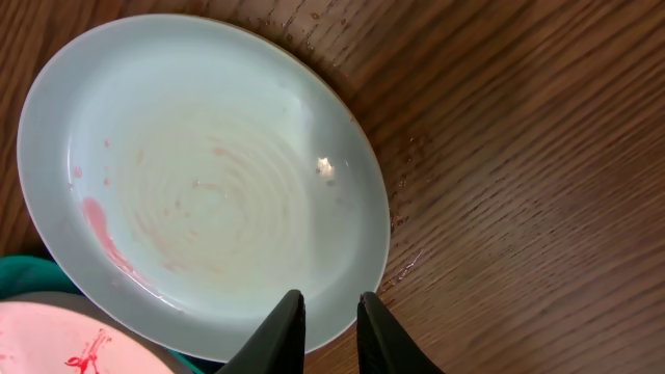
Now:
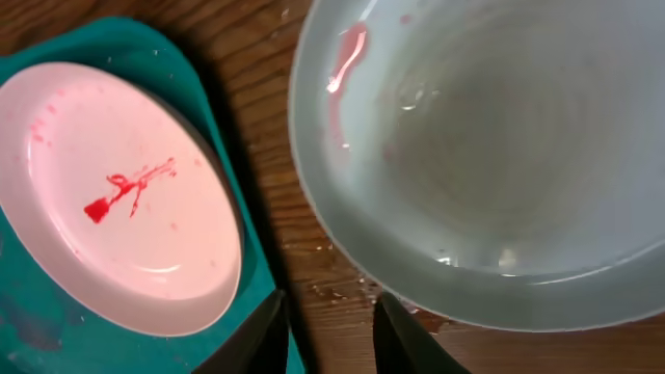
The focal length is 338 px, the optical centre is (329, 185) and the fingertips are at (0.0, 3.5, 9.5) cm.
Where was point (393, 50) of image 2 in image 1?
[117, 202]
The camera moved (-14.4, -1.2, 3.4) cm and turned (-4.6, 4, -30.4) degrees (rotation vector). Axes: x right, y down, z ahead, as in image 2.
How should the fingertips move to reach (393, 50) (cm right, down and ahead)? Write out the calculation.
Same point in image 1: (117, 202)
Lens distortion: small
With the camera's turn undone = (117, 202) rotated by (4.6, -4, 30.4) degrees = (110, 54)
Parallax in x = 110 - 393 = -283 px
Pixels from centre = 110 - 329 = -219 px
Depth = (focal length × move right - pixels from centre × move ahead) / parallax = (338 × (-14.4) - (-219) × 3.4) / (-283) = (-4867.2 - (-744.6)) / (-283) = -4122.6 / (-283) = 14.6 cm
Right of the camera = (x - centre x) × depth / focal length = (393 - 329) × 14.6 / 338 = 2.8 cm
Down from the camera = (y - centre y) × depth / focal length = (50 - 185) × 14.6 / 338 = -5.8 cm
Offset = (right, down, depth) - fingertips = (2.8, -5.8, 14.6) - (0.0, 3.5, 9.5) = (2.8, -9.3, 5.1) cm
Between the fingers? no
